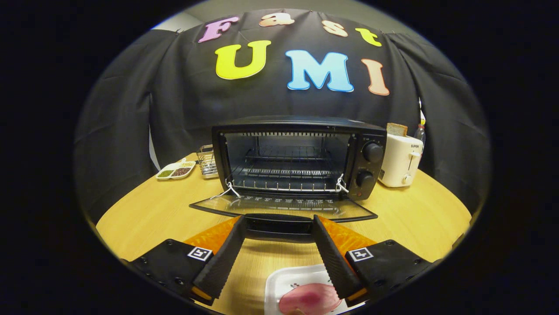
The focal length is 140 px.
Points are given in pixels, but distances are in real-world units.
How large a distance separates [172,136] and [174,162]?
187mm

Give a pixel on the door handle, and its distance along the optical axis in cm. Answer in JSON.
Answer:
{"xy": [279, 225], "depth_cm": 14.1}

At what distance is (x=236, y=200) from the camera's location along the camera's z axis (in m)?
0.306

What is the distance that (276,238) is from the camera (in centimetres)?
13.7

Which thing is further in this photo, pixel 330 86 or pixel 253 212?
pixel 330 86

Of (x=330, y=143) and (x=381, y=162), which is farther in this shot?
(x=330, y=143)

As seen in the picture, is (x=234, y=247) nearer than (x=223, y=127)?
Yes

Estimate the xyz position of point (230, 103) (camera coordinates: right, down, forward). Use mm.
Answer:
(-267, -347, 639)

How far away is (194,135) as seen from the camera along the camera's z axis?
68.9 centimetres

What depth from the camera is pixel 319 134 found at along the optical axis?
0.759 feet

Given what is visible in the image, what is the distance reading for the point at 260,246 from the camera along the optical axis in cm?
19.4

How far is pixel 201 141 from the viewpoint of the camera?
0.705 meters

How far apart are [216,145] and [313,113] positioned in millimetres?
558

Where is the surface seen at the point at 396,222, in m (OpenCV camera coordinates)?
(0.241, 0.144, 0.206)

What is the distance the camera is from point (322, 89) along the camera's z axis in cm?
62.3

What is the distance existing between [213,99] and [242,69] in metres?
0.236

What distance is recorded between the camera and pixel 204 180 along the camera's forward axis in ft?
1.319

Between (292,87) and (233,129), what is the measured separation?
53.8cm

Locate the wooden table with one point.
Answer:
(148, 218)

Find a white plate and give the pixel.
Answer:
(279,284)
